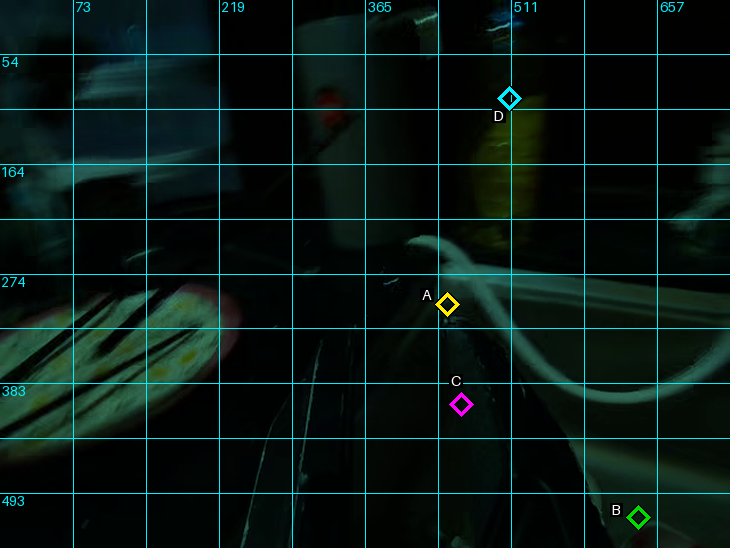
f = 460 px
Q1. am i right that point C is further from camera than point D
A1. no

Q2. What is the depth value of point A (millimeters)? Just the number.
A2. 470

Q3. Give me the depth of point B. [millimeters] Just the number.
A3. 424

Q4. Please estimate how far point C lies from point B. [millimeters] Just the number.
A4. 462

